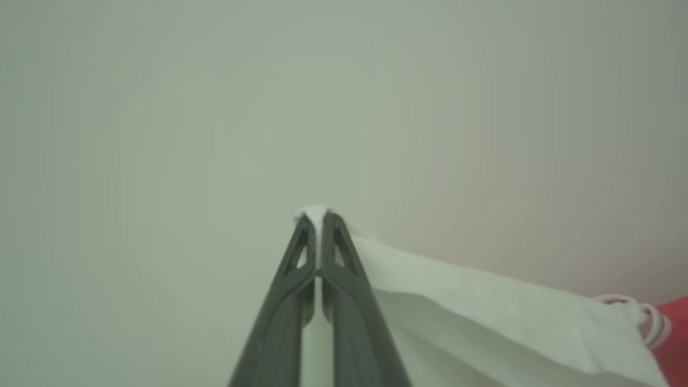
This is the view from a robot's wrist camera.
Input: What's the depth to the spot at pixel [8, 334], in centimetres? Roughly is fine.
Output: 20 cm
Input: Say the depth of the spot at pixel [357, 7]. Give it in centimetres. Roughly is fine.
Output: 31 cm
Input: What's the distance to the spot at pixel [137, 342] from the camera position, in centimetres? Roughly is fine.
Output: 22 cm
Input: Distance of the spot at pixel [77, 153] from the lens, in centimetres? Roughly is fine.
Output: 25 cm
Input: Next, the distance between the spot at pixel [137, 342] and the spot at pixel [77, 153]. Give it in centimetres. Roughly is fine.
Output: 16 cm
